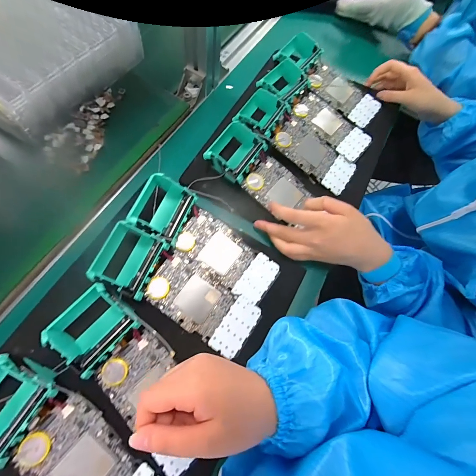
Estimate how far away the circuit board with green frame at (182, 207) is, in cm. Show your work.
Edge pixels: (148, 179), (268, 246)
Actual span ≈ 17.0 cm
Apparent span = sqrt((268 - 148)^2 + (246 - 179)^2) = 137 px
Focal length ≈ 270 px
Depth = focal length * actual span / apparent span = 270 * 17.0 / 137 = 33.5 cm
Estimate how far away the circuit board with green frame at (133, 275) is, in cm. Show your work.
Edge pixels: (105, 241), (203, 332)
Actual span ≈ 15.1 cm
Apparent span = sqrt((203 - 105)^2 + (332 - 241)^2) = 134 px
Depth = focal length * actual span / apparent span = 270 * 15.1 / 134 = 30.4 cm
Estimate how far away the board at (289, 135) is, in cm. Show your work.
Edge pixels: (254, 93), (356, 169)
Actual span ≈ 19.1 cm
Apparent span = sqrt((356 - 254)^2 + (169 - 93)^2) = 127 px
Depth = focal length * actual span / apparent span = 270 * 19.1 / 127 = 40.6 cm
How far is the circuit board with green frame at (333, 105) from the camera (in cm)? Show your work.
Edge pixels: (298, 91), (370, 143)
Actual span ≈ 14.2 cm
Apparent span = sqrt((370 - 298)^2 + (143 - 91)^2) = 89 px
Depth = focal length * actual span / apparent span = 270 * 14.2 / 89 = 43.1 cm
